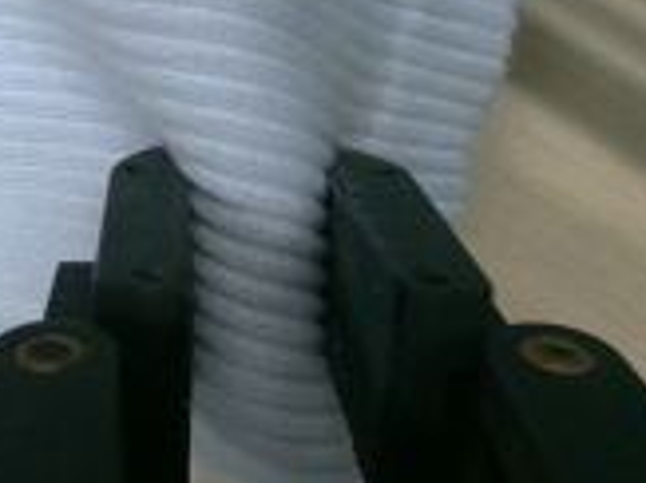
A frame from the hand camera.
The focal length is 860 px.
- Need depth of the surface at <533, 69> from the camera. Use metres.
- About 0.137 m
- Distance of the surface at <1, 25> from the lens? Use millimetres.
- About 97 mm
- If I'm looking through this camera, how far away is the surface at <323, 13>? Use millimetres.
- About 95 mm
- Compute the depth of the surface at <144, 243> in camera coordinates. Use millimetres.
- About 78 mm
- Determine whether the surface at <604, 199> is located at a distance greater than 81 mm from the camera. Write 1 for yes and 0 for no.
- 1
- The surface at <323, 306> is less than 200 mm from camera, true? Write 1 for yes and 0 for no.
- 1
